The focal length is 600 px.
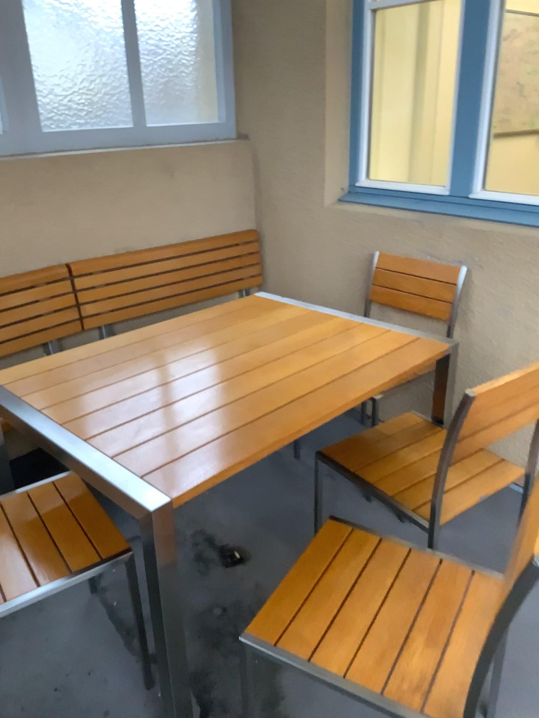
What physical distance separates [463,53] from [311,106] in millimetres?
752

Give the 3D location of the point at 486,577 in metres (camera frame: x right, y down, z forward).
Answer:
(0.49, 0.51, 1.36)

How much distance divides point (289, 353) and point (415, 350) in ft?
1.27

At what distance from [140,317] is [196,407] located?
1483mm

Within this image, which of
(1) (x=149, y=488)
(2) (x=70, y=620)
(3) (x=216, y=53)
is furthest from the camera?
(3) (x=216, y=53)

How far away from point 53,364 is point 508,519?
1.70 m

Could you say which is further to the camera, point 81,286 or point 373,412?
point 81,286

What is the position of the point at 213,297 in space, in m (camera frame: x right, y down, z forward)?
(-0.29, -0.29, 3.21)

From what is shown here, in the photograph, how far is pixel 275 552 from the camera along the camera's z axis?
209 cm

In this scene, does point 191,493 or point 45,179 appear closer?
point 191,493

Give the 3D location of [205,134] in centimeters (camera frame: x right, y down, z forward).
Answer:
(-33, -112, 311)

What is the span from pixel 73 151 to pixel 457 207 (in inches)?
65.4

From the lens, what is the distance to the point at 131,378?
5.60 feet

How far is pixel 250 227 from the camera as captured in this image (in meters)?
3.31

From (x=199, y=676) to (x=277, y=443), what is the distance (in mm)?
737

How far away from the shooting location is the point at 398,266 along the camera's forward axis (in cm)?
255

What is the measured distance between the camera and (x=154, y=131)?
9.90 feet

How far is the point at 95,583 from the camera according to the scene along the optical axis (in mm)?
1941

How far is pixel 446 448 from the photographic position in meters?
1.60

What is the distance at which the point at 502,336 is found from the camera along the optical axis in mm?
2322

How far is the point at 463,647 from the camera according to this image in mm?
1175

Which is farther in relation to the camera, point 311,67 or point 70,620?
point 311,67

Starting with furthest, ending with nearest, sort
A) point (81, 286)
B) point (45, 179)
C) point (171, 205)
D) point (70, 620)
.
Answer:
1. point (171, 205)
2. point (81, 286)
3. point (45, 179)
4. point (70, 620)
